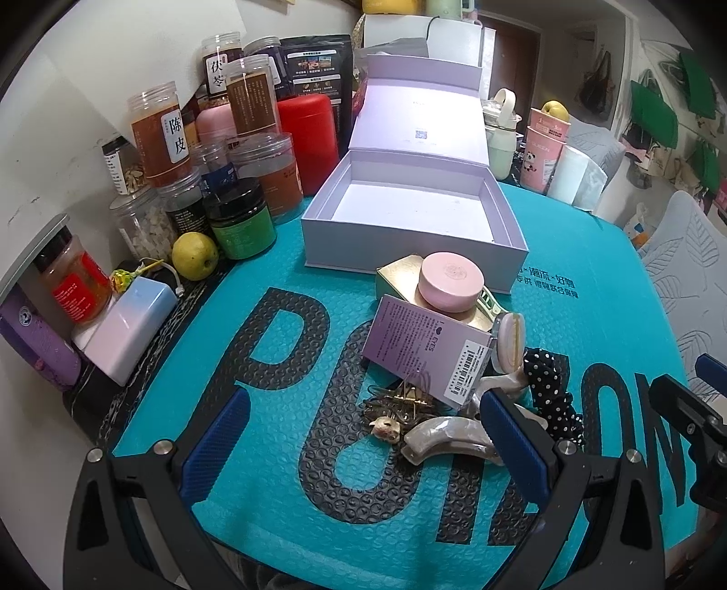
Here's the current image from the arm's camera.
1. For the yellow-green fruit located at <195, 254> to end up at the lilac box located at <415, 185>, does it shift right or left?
right
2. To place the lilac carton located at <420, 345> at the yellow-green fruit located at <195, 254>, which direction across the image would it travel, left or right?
left
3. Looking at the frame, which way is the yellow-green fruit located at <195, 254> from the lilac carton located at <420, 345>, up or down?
up
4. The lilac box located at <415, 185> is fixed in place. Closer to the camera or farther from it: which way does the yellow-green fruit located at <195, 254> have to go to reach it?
farther
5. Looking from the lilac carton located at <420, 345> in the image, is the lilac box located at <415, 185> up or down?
up
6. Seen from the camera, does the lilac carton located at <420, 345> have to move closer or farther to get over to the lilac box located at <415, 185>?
farther
